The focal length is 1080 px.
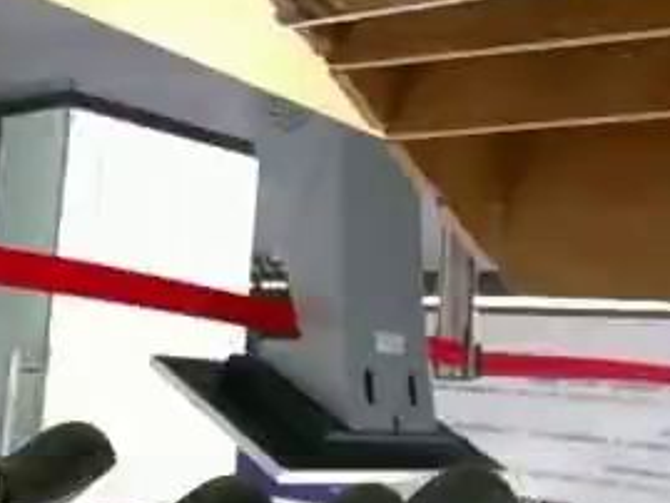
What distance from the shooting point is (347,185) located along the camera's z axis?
1532mm

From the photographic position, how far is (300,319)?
5.093 ft

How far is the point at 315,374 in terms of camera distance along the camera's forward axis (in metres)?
1.520

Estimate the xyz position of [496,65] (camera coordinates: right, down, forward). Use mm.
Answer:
(33, -39, 227)

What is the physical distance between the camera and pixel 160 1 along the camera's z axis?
0.484 metres

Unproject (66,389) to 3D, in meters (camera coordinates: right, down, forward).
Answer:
(-0.886, 0.454, 3.481)

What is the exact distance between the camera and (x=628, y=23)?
0.187m

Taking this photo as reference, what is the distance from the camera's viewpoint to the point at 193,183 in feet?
13.463

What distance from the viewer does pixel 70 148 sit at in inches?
141.90

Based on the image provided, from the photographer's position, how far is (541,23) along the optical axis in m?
0.195

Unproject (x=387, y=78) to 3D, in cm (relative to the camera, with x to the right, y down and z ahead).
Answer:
(1.1, -3.7, 23.2)

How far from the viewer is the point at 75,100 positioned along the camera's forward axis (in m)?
3.635

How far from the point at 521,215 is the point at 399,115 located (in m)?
0.054
